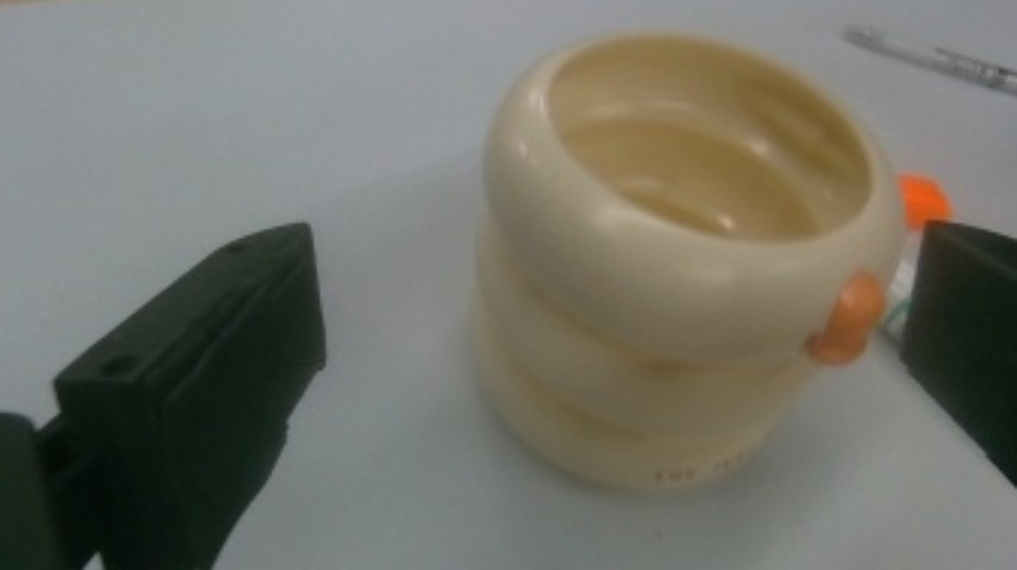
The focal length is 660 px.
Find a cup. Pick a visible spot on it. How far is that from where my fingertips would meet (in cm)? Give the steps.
Where the fingertips would meet: at (605, 252), depth ~ 11.4 cm
Cup: at (680, 254), depth ~ 12.6 cm
Forward = object depth - fingertip depth = 12.6 - 11.4 = 1.2 cm
Right of the fingertips ~ 1.6 cm
Down from the fingertips ~ 0.1 cm
Straight-line distance = sqrt(forward**2 + right**2 + down**2) = sqrt(1.2**2 + 1.6**2 + 0.1**2) = 2.0 cm
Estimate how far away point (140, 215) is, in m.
0.234
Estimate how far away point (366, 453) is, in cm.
18.7
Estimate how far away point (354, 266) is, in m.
0.232
